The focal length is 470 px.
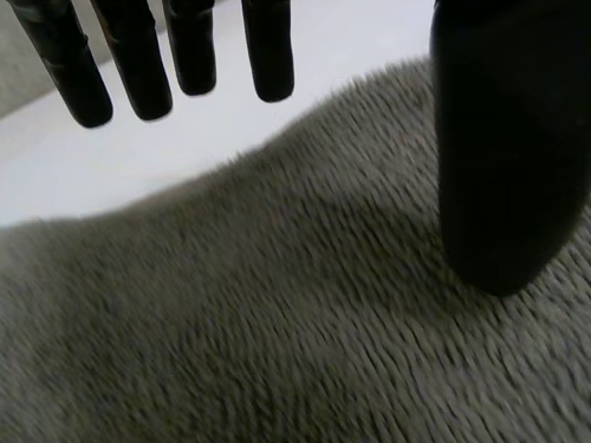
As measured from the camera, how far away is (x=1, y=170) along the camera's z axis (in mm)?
370

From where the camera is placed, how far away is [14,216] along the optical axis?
0.31m

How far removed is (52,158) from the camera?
1.184 feet

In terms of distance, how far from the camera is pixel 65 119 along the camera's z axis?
0.42m

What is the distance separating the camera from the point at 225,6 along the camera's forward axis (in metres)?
0.58

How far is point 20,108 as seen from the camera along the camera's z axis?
0.48 metres

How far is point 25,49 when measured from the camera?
46.7 cm
